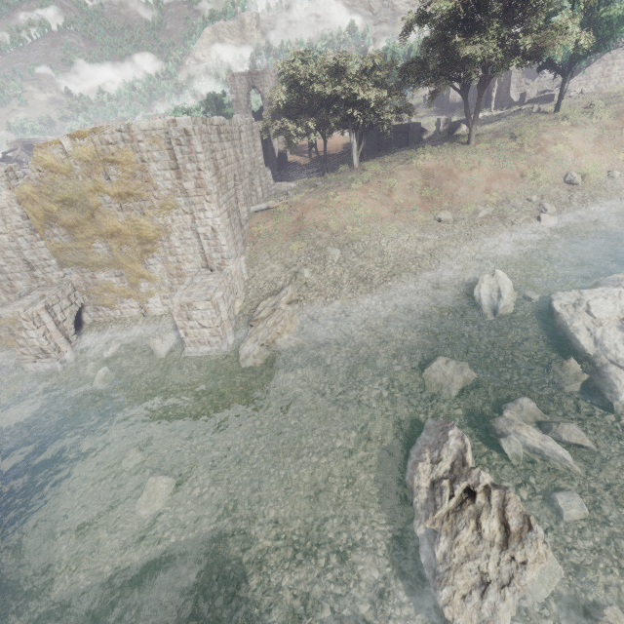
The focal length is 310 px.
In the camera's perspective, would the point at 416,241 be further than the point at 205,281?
Yes

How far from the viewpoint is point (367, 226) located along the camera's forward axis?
21.0 meters

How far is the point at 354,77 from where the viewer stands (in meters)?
24.5

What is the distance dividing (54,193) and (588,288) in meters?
25.6

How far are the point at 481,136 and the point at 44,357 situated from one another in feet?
116

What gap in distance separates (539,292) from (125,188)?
21.1 meters

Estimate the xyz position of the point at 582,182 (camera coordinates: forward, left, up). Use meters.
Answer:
(22.67, -19.66, 9.39)

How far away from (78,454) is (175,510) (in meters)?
5.73

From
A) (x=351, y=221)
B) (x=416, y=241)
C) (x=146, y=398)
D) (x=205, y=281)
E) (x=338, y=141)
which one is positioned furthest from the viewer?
(x=338, y=141)

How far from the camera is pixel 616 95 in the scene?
2855cm

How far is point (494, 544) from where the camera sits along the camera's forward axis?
21.4ft

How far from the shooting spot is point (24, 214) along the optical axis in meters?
15.6

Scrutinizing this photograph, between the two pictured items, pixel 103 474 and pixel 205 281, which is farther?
pixel 205 281

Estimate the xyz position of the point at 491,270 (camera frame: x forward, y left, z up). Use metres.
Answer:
(17.39, -10.03, 2.31)

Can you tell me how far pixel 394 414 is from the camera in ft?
37.1

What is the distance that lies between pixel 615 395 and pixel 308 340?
11.2m

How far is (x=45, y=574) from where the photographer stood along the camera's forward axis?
30.5 ft

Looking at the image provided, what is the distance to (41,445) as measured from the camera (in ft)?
43.7

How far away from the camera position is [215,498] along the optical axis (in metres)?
10.1

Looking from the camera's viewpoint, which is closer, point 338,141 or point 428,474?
point 428,474

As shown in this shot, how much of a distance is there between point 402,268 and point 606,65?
1454 inches

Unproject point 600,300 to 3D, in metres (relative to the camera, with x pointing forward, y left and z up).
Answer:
(13.16, -12.15, 0.47)

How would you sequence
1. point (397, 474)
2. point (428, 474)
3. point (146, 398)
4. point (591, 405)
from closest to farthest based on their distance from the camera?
point (428, 474) < point (397, 474) < point (591, 405) < point (146, 398)
